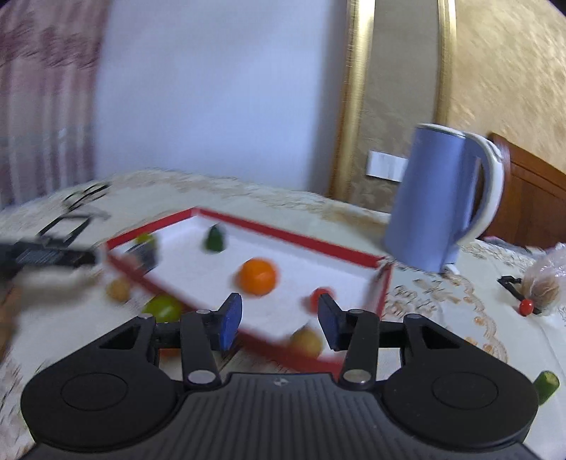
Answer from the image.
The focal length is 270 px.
What does the orange at pixel 257,277 measure across, in millimetres? Tell me briefly.

The width of the orange at pixel 257,277 is 44 mm.

distance camera the red tray at pixel 290,235
(in millimetres) Tell me briefly.

In camera coordinates, the red tray at pixel 290,235 has a depth of 374 mm.

